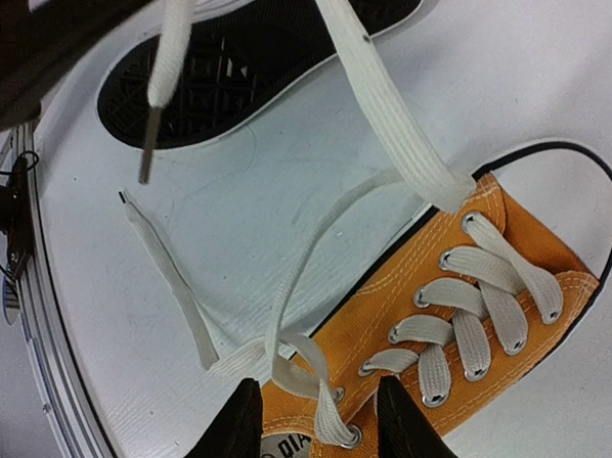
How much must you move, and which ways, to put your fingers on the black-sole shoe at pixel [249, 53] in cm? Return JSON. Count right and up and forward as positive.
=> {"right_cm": -4.5, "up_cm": 8.7, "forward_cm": 15.6}
